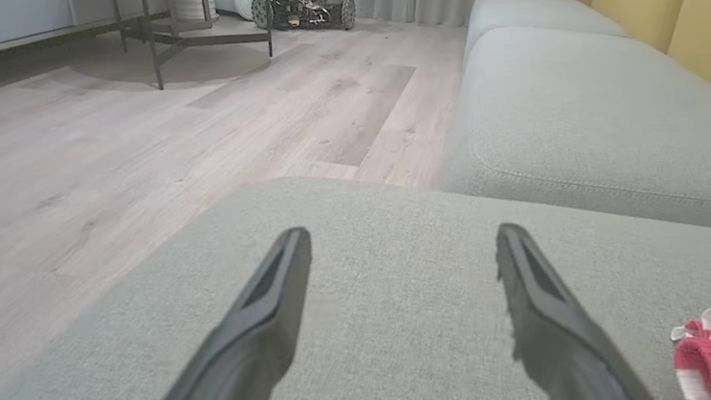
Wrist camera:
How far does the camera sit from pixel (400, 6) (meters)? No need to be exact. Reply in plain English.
The camera is separated from pixel (400, 6) by 3.6 metres.
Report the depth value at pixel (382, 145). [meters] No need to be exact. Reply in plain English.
From where the picture was taken, pixel (382, 145) is about 1.5 metres away.
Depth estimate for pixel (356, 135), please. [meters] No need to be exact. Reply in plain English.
From where the picture was taken, pixel (356, 135) is about 1.6 metres away.
